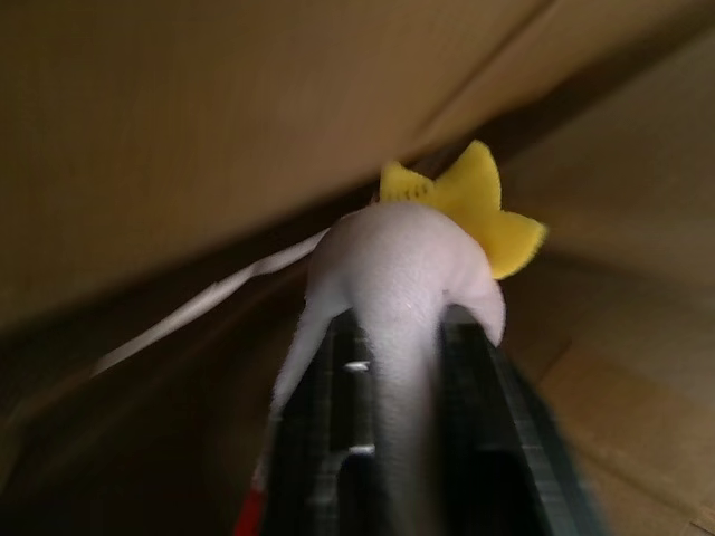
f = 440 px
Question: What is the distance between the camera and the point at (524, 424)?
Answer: 6.6 cm

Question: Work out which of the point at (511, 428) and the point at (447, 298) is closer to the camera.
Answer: the point at (511, 428)

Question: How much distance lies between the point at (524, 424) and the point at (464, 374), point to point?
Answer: 1.2 cm

